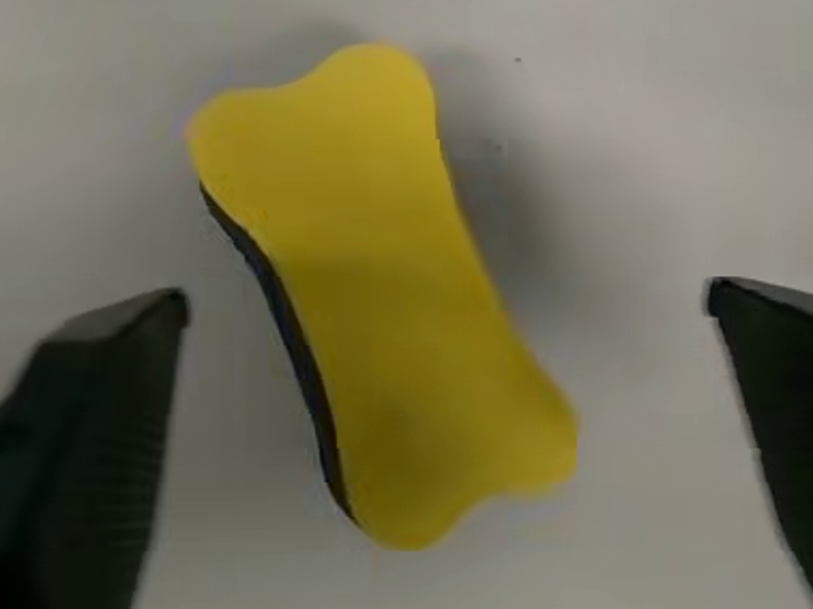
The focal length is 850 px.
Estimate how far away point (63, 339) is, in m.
0.08
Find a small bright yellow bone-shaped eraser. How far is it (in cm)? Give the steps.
Location: (376, 290)
Opposite edges: (291, 81), (476, 504)
Apparent size = sqrt((476 - 291)^2 + (504 - 81)^2) = 462 px
Physical size: about 6.8 cm
Depth = focal length * physical size / apparent size = 850 * 6.8 / 462 = 12.5 cm
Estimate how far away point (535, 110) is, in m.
0.15
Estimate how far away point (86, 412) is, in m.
0.07
